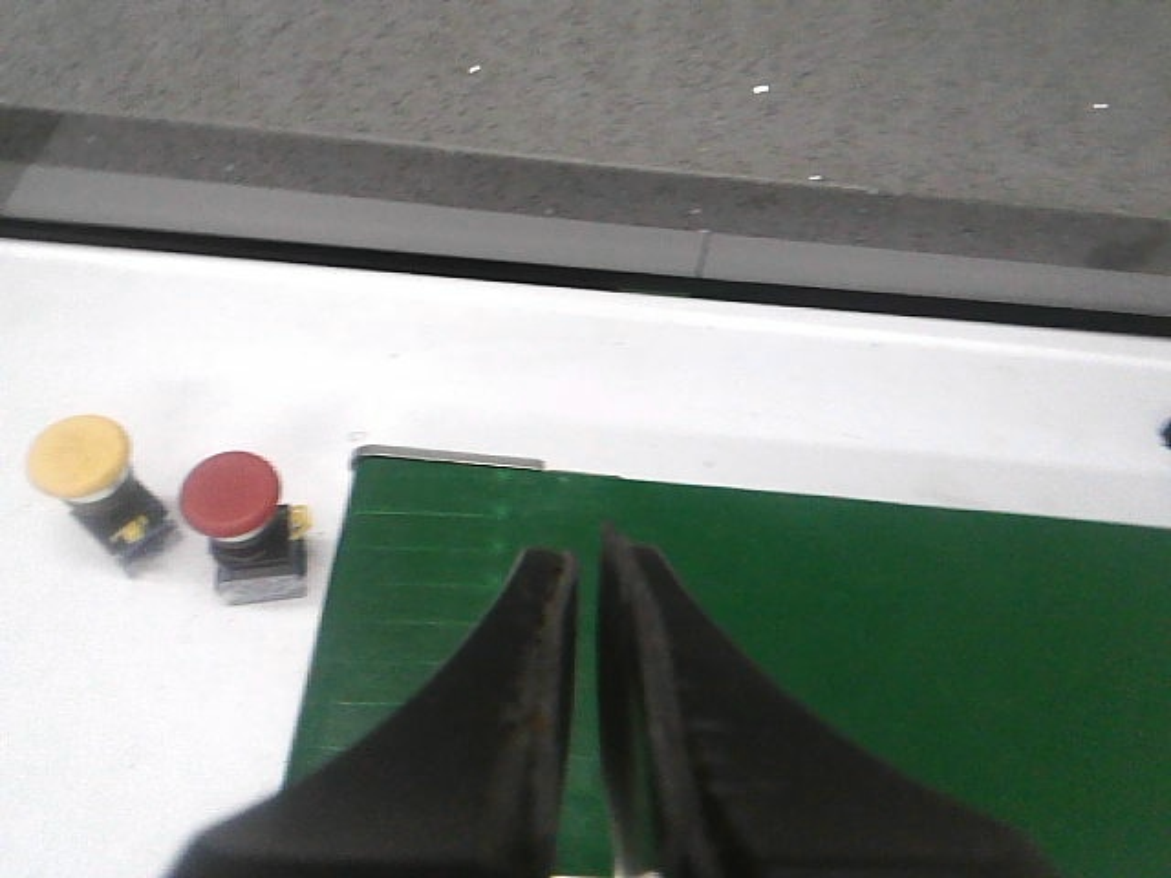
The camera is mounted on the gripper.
Please tell me the depth of the red button at (229, 494) as seen from the camera. (in millimetres) Just the number.
350

Any idea how wide the red button at (229, 494) is, in millimetres? Just the number.
36

Taking depth into account, what's the distance between the red button at (229, 494) and the yellow button at (79, 458), in millimetres? Just the number.
62

